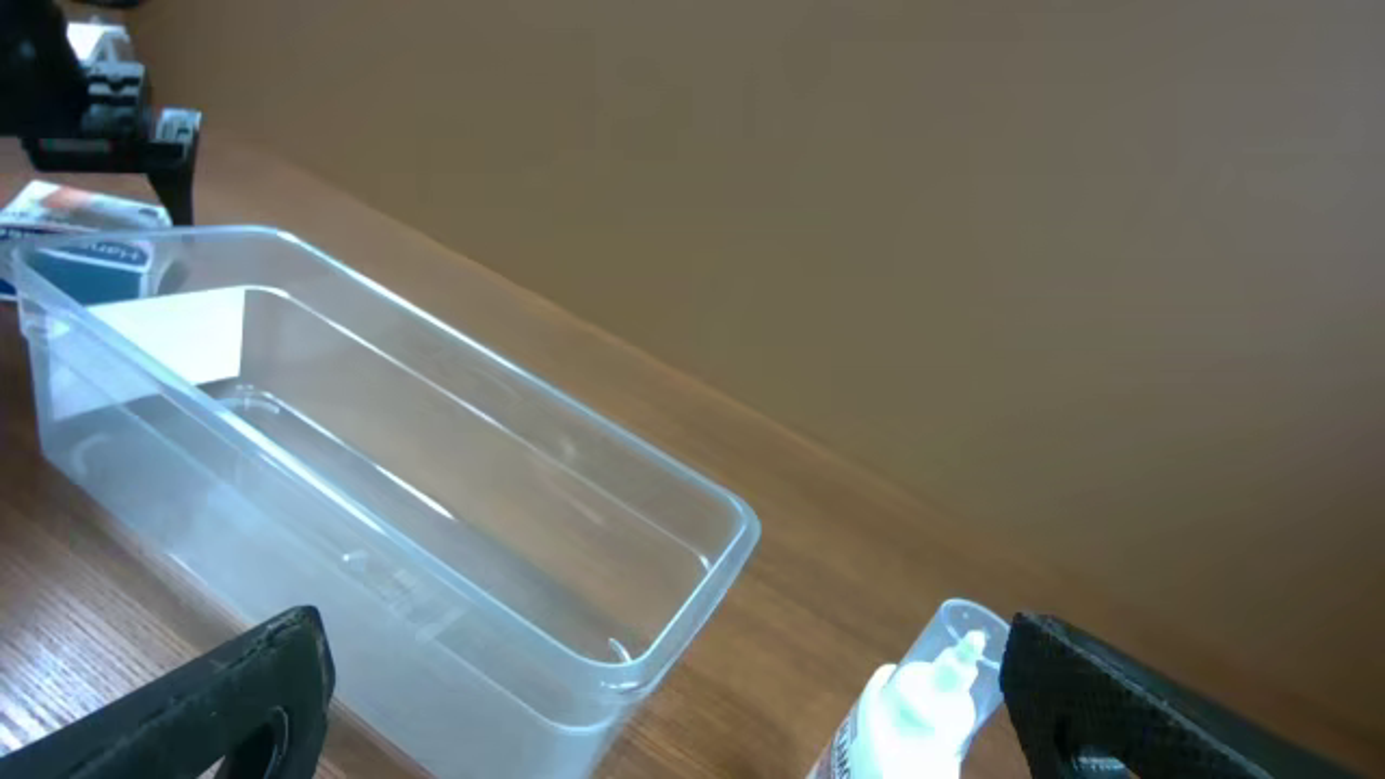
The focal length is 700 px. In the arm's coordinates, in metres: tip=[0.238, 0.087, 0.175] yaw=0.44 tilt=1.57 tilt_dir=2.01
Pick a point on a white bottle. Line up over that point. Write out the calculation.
White bottle: pixel (931, 700)
Where the gripper would land: below the image
Error right in the image: about 0.112 m
Error up in the image: about 0.089 m
Image right, in the arm's axes = (cos(yaw), sin(yaw)) = (cos(0.44), sin(0.44)) = (0.905, 0.426)
Image up, in the arm's axes = (-sin(yaw), cos(yaw)) = (-0.426, 0.905)
Move = error right * image right + error up * image up = 0.112 * (0.905, 0.426) + 0.089 * (-0.426, 0.905) = (0.063, 0.128) m
New position = tip + move = (0.238, 0.087) + (0.063, 0.128) = (0.301, 0.215) m
Length of the move = sqrt(0.063^2 + 0.128^2) = 0.143 m
Lined up to begin with (within 0.02 m)? 0.143 >= 0.02, so no
